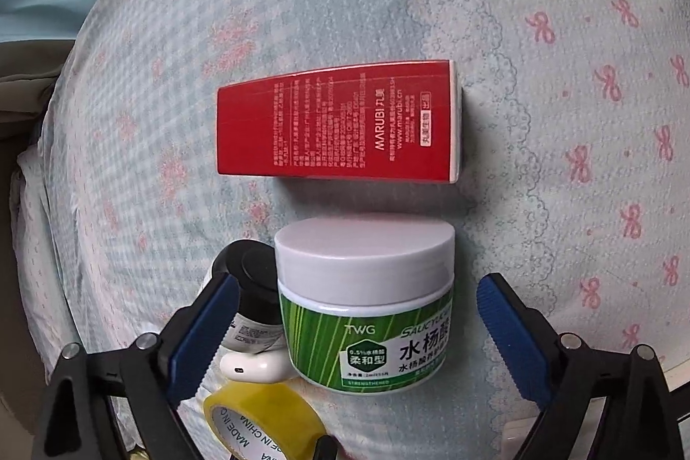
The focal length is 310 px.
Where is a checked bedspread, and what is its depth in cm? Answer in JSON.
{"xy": [580, 101], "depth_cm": 10.0}
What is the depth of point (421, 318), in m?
0.090
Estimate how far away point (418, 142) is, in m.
0.097
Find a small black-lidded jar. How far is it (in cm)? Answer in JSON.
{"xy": [251, 300], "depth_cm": 13.5}
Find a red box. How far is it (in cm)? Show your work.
Location: (338, 123)
Edge pixels: (338, 67), (338, 178)
Apparent span = 178 - 67 = 111 px
Real span ≈ 4.0 cm
Distance from the camera = focal length * real span / apparent span = 310 * 4.0 / 111 = 11.2 cm
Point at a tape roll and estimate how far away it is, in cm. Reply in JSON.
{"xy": [263, 425], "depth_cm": 15.2}
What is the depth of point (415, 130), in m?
0.097
